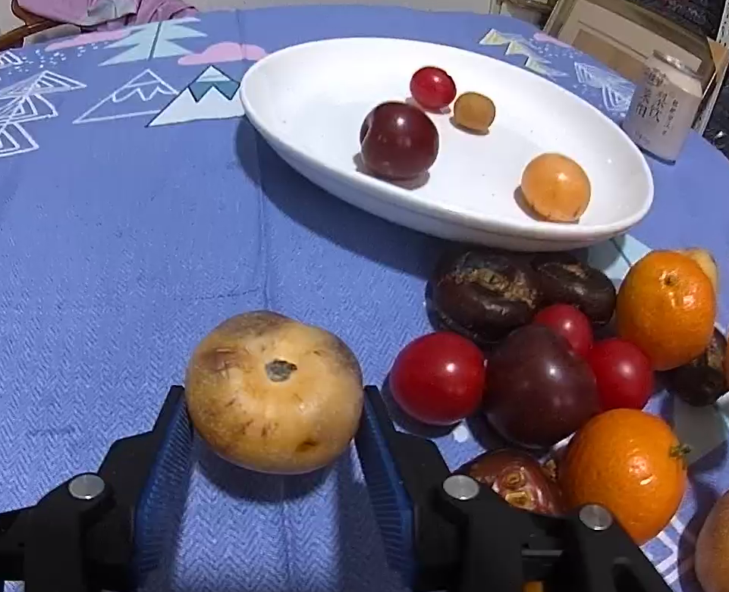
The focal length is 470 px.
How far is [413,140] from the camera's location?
211 millimetres

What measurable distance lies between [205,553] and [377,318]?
0.106 metres

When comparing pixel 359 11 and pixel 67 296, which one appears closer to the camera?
pixel 67 296

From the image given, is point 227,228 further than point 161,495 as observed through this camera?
Yes

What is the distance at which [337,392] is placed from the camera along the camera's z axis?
0.107 metres

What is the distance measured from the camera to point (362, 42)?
1.082 ft

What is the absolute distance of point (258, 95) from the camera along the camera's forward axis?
24.0 cm

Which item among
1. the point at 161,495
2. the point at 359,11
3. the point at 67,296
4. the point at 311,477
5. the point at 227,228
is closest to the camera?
the point at 161,495

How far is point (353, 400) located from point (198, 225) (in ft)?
0.436

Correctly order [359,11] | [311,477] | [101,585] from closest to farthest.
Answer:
[101,585] < [311,477] < [359,11]

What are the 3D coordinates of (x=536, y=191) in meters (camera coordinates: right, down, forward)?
(0.089, -0.051, 0.222)

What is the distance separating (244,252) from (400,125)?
0.094 meters

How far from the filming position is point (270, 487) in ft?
0.424

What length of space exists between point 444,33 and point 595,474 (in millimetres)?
522

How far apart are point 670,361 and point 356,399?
0.132 metres

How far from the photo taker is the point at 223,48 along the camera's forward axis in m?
0.368

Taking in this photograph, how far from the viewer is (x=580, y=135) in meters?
0.303

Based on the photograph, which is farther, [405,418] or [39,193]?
[39,193]

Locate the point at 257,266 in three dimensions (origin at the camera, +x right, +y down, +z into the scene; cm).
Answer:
(-4.4, -1.2, 19.1)

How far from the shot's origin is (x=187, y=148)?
249 mm

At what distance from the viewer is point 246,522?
0.120 m

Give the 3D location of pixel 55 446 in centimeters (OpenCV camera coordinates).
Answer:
(-9.7, 5.1, 12.1)

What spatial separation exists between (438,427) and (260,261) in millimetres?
99
